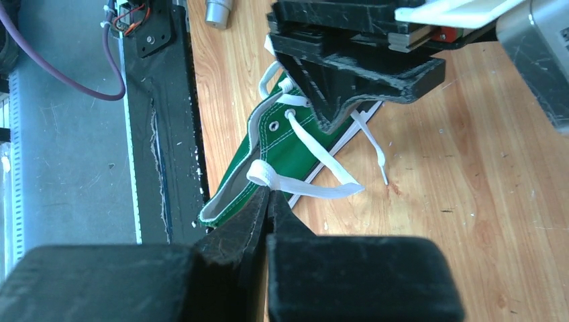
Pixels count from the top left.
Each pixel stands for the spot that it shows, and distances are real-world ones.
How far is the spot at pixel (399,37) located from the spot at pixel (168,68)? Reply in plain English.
Somewhere around 14.0 inches.
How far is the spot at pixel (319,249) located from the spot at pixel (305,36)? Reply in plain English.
Somewhere around 5.4 inches.
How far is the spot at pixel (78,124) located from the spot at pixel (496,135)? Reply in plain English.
Somewhere around 22.6 inches.
